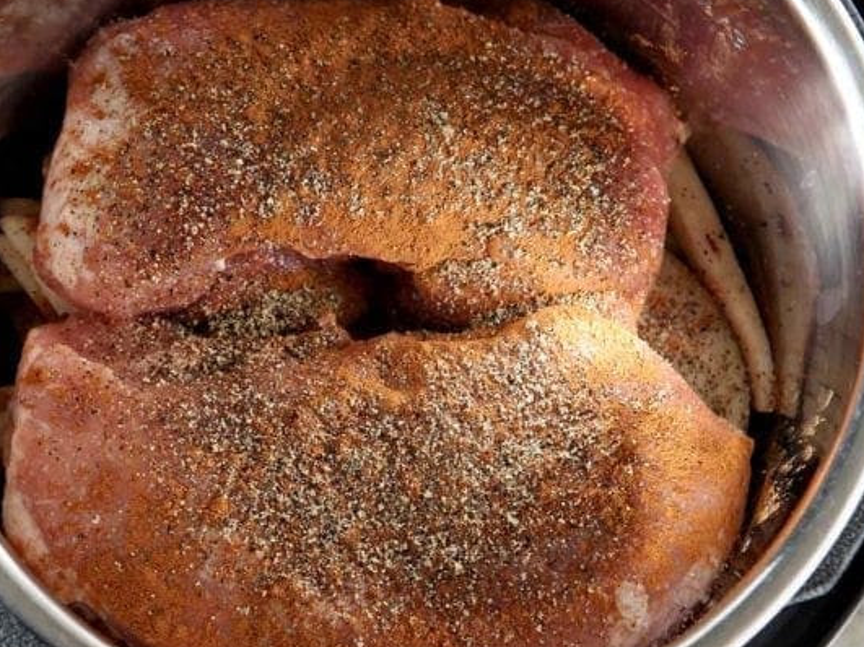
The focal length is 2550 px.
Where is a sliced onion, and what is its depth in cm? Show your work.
Position in the image: (767, 249)
Edge pixels: (723, 125), (798, 412)
Size in pixels = √((798 − 723)² + (412 − 125)²) = 297 px
Actual size ≈ 7.5 cm
Distance = focal length × actual size ÷ size in pixels = 2550 × 7.5 ÷ 297 = 64.4 cm
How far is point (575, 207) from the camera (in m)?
0.623
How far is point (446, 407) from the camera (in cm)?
60.3
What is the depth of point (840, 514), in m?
0.570
